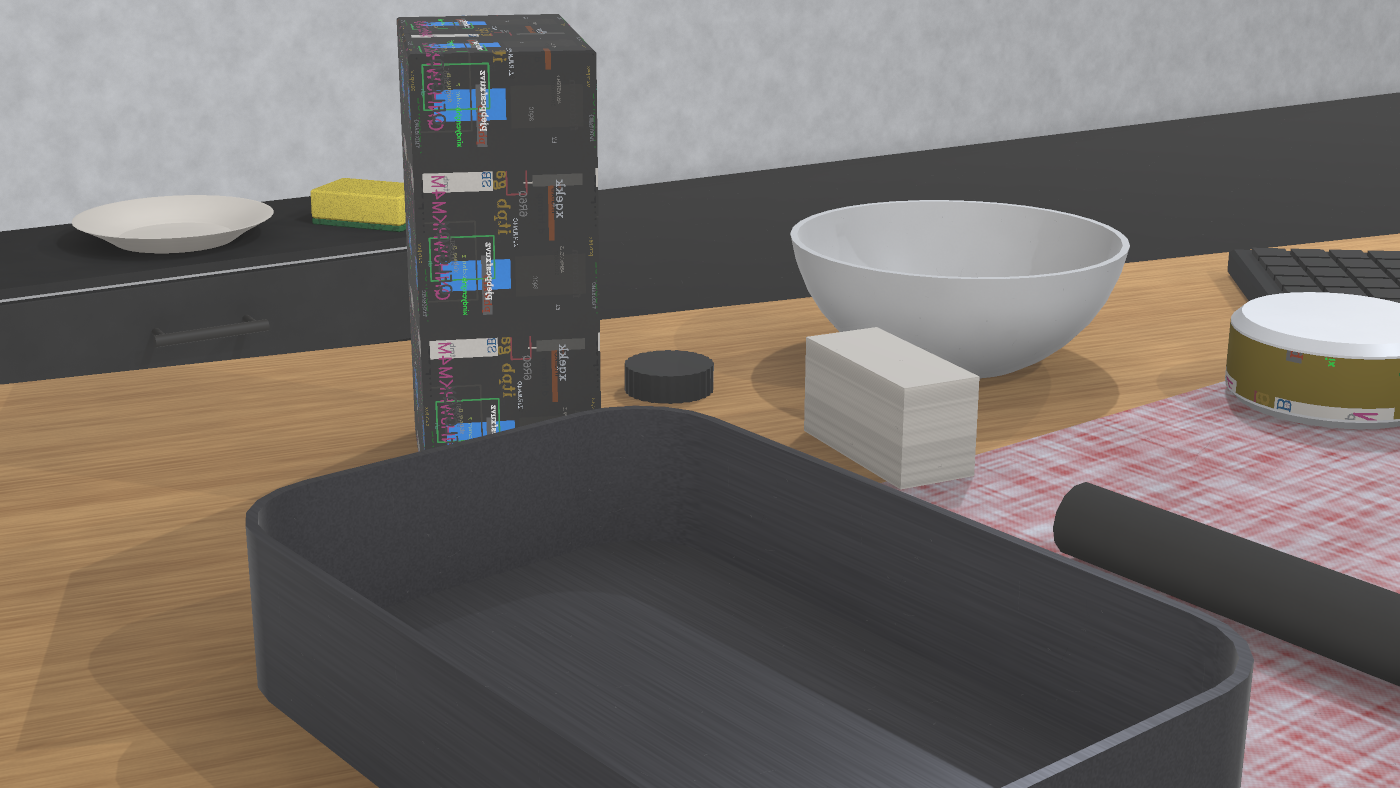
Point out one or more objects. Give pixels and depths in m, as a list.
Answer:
- block [891,406]: 0.680 m
- bowl [961,245]: 0.887 m

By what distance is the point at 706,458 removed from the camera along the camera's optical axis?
609 millimetres

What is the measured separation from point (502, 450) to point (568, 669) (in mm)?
84

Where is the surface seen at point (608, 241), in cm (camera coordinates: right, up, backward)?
(-19.4, 32.4, -402.7)

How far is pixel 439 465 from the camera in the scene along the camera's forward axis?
57.7 centimetres

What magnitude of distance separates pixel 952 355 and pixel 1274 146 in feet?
15.004

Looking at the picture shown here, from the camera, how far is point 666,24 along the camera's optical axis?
4.492 m

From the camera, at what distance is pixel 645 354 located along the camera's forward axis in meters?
0.800

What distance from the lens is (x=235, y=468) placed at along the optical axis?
0.702m

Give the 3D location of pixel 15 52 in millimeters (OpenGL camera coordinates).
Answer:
(-1348, 672, -3736)

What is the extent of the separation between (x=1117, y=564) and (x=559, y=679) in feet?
0.605

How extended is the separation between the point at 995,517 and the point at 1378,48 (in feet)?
18.550

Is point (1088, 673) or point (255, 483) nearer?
point (1088, 673)

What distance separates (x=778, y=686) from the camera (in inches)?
20.83

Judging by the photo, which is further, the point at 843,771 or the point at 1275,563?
the point at 1275,563

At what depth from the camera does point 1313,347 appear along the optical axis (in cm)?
74.0

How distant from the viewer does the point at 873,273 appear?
30.16 inches

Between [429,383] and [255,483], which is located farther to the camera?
[255,483]
